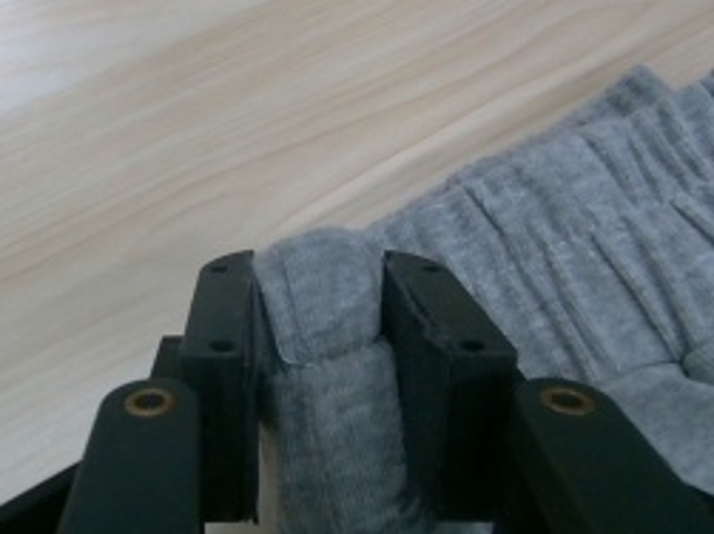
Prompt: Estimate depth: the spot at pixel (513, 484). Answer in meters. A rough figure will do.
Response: around 0.08 meters

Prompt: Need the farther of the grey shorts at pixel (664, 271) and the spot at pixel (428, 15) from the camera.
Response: the spot at pixel (428, 15)

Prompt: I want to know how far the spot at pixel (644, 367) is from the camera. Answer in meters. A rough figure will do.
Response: around 0.13 meters

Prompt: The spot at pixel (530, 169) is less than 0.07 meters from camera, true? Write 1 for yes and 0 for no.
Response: 0

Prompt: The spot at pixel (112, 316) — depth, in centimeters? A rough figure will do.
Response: around 13 centimeters

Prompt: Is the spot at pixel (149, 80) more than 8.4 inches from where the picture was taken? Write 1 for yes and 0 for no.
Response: 0

